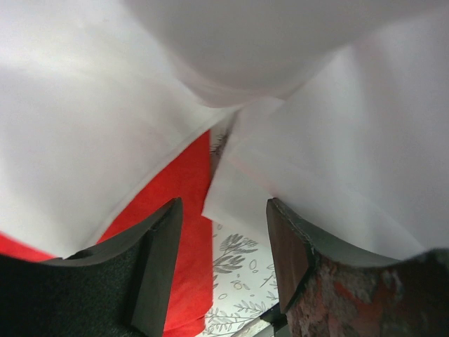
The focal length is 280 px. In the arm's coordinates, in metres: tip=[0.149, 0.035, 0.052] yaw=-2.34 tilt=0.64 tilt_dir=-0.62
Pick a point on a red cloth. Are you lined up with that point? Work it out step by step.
Red cloth: pixel (184, 179)
Spot straight below the gripper: (233, 182)
Offset right in the picture ≈ -0.032 m
Offset up in the picture ≈ 0.005 m
Picture right, in the arm's axes = (cos(yaw), sin(yaw)) = (cos(-2.34), sin(-2.34)) = (-0.696, -0.718)
Picture up, in the arm's axes = (-sin(yaw), cos(yaw)) = (0.718, -0.696)
Move = offset right * picture right + offset up * picture up = -0.032 * (-0.696, -0.718) + 0.005 * (0.718, -0.696) = (0.026, 0.019) m
Goal = tip + move = (0.149, 0.035) + (0.026, 0.019) = (0.175, 0.054) m
Distance to move = sqrt(0.026^2 + 0.019^2) = 0.032 m
Lined up (within 0.02 m)? 0.032 >= 0.02, so no
